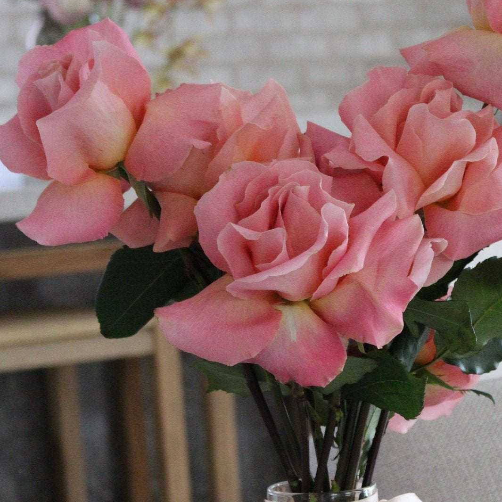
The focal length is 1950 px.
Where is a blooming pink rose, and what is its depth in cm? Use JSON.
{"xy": [297, 273], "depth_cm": 111.7}
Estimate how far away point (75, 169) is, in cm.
115.1
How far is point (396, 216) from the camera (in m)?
1.158
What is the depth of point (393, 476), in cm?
180.6
